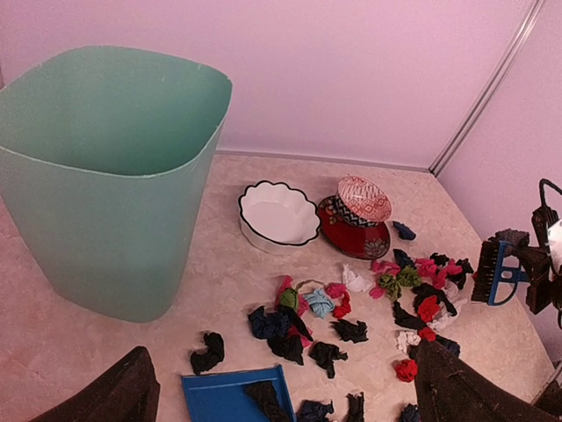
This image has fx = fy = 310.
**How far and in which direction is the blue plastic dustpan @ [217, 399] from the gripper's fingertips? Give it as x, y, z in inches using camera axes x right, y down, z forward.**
(-3.0, 6.7, 8.6)

